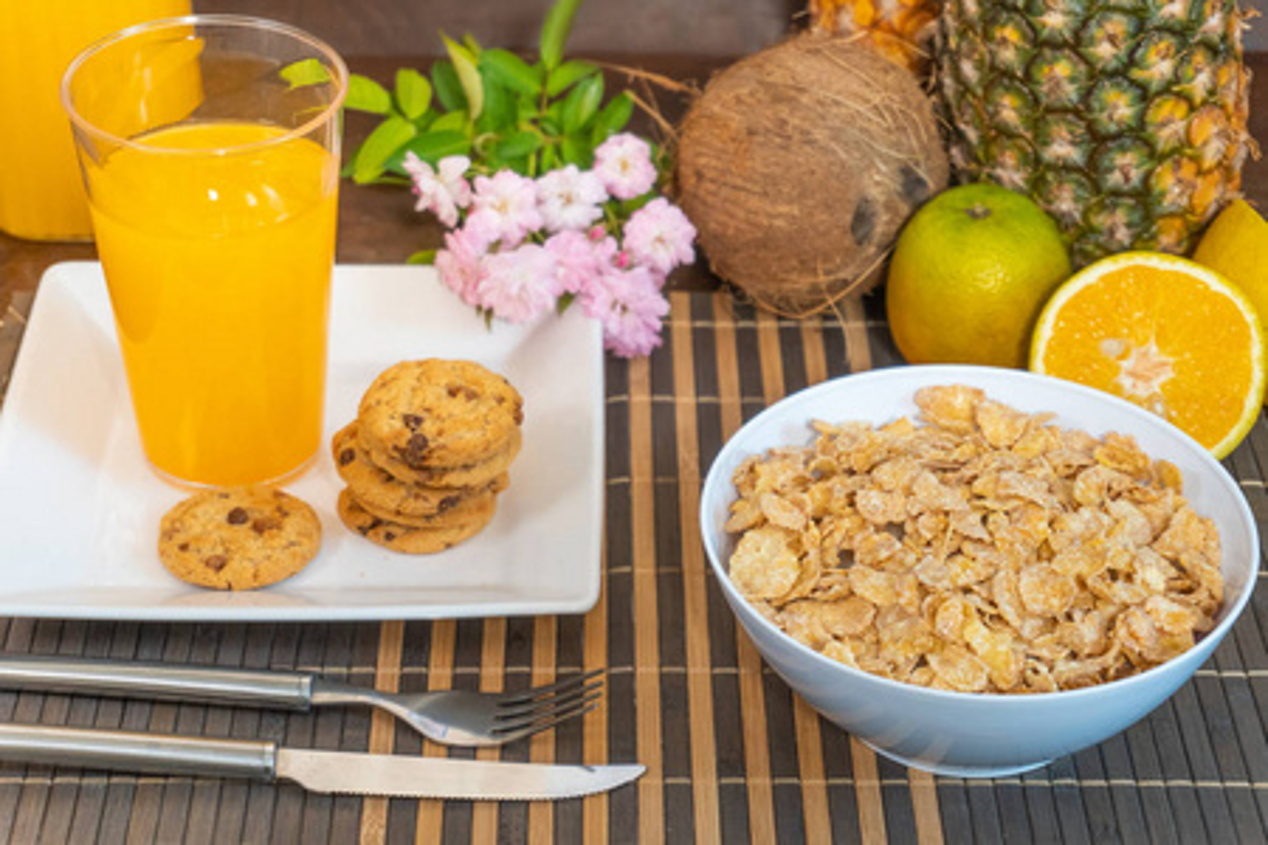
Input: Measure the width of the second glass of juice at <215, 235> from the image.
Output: 74 millimetres
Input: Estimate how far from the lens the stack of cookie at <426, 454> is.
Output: 666 millimetres
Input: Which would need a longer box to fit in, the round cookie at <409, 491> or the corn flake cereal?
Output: the corn flake cereal
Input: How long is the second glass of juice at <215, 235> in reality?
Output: 145 millimetres
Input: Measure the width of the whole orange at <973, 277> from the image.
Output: 71 millimetres
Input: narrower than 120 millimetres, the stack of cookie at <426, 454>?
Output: yes
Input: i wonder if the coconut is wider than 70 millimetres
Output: yes
